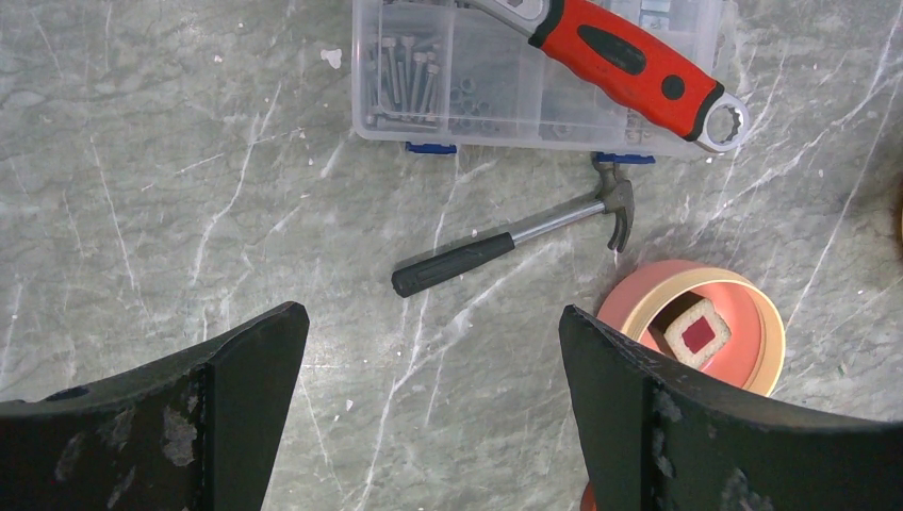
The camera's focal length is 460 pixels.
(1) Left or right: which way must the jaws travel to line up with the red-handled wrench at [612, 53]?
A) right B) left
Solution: A
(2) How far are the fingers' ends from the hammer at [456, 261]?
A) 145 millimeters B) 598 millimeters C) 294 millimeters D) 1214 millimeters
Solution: A
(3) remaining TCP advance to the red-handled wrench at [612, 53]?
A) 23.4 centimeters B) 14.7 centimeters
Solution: B
